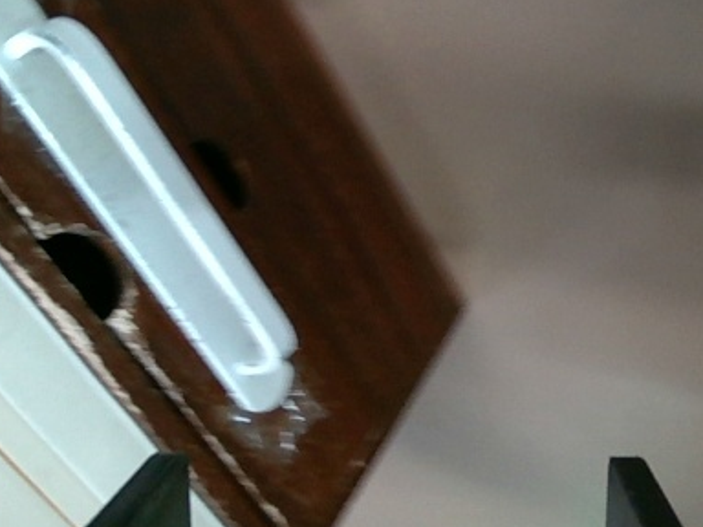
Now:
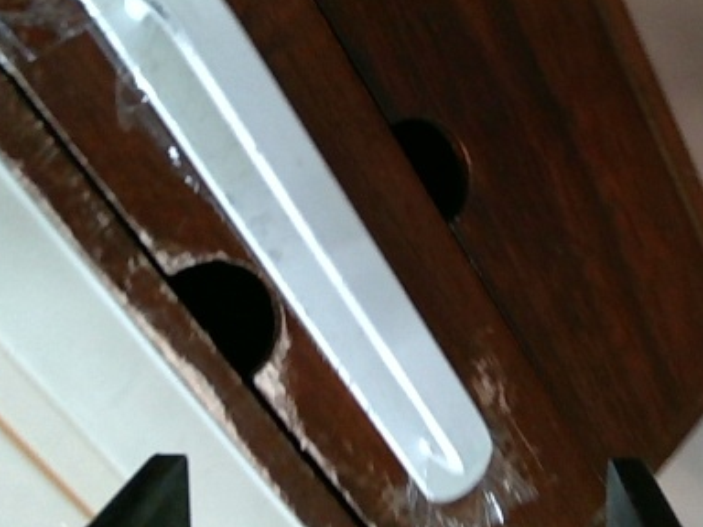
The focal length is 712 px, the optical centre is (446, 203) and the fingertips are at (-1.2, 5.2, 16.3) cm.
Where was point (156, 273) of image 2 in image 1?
[32, 238]
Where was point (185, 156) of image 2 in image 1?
[52, 153]
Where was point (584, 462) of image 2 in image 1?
[358, 392]
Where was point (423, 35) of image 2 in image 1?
[206, 85]
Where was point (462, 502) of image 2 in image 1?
[273, 415]
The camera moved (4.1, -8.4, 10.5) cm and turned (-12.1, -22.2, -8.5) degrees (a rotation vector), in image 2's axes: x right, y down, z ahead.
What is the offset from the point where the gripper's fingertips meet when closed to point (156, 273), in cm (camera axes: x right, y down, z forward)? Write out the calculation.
Same point in image 1: (32, 238)
Lens distortion: small
With the camera's turn undone = (32, 238) rotated by (12.1, 22.2, 8.5) degrees = (352, 55)
Shift in y = 55 - 273 = -218 px
Pixels from centre = 55 - 203 = -148 px
Depth = (focal length * move down - pixels from centre * move ahead) / shift = (712 * (-8.4) - (-148) * 10.5) / (-218) = (-5980.8 - (-1554)) / (-218) = -4426.8 / (-218) = 20.3 cm
Right of the camera = (x - centre x) * depth / focal length = (156 - 446) * 20.3 / 712 = -8.3 cm
Down from the camera = (y - centre y) * depth / focal length = (273 - 203) * 20.3 / 712 = 2.0 cm
From the fingertips = (right, down, depth) - fingertips = (-8.3, 2.0, 20.3) - (-1.2, 5.2, 16.3) = (-7.1, -3.2, 4.0) cm
Would closing now pinch that exact spot? no
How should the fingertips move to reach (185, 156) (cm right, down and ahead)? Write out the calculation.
Same point in image 1: (52, 153)
Lens distortion: small
With the camera's turn undone = (52, 153) rotated by (12.1, 22.2, 8.5) degrees = (374, -23)
Shift in x = 374 - 185 = 189 px
Pixels from centre = 374 - 446 = -72 px
Depth = (focal length * move right - pixels from centre * move ahead) / shift = (712 * 4.1 - (-72) * 10.5) / 189 = (2919.2 - (-756)) / 189 = 3675.2 / 189 = 19.4 cm
Right of the camera = (x - centre x) * depth / focal length = (185 - 446) * 19.4 / 712 = -7.1 cm
Down from the camera = (y - centre y) * depth / focal length = (156 - 203) * 19.4 / 712 = -1.3 cm
From the fingertips = (right, down, depth) - fingertips = (-7.1, -1.3, 19.4) - (-1.2, 5.2, 16.3) = (-5.9, -6.5, 3.1) cm
Would closing now pinch that exact spot? no
